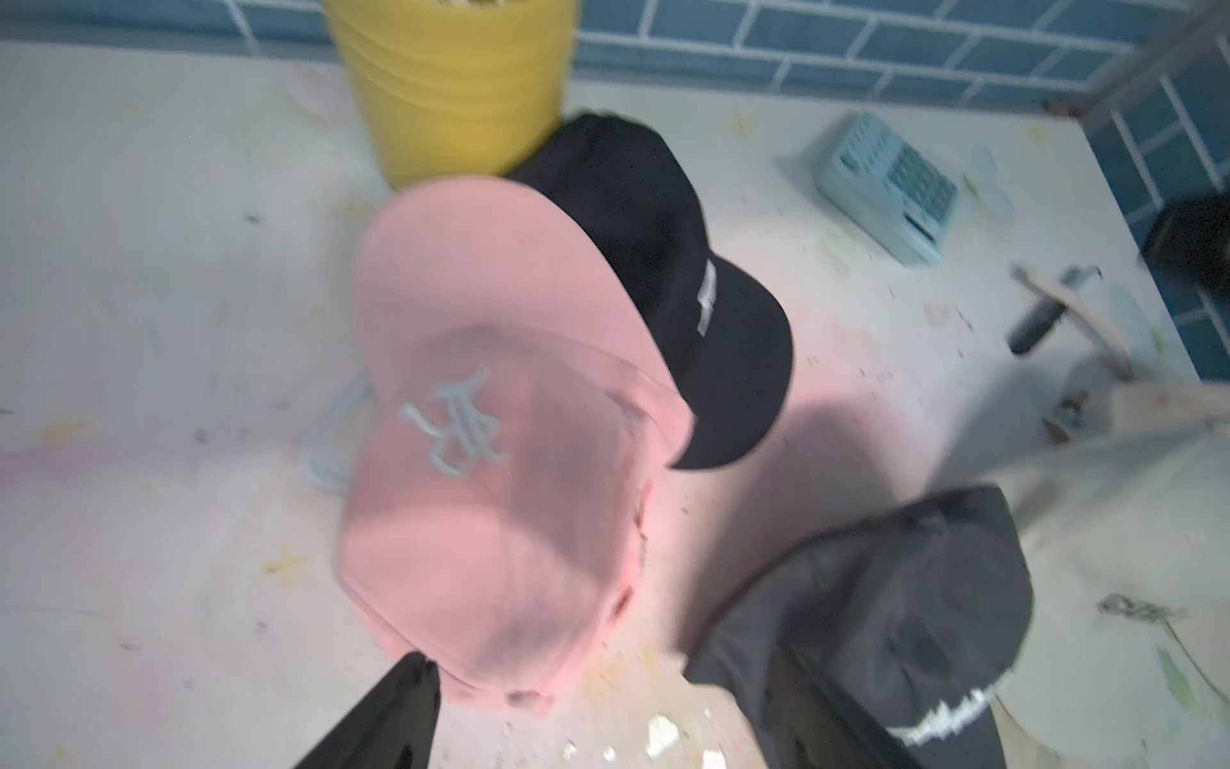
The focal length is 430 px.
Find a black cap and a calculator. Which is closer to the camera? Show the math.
Black cap: pixel (604, 166), depth ≈ 23.6 cm
Calculator: pixel (877, 180), depth ≈ 37.5 cm
Comparison: 23.6 < 37.5
Closer: black cap
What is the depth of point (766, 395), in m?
0.313
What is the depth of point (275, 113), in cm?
30.3
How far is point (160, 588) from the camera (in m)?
0.223
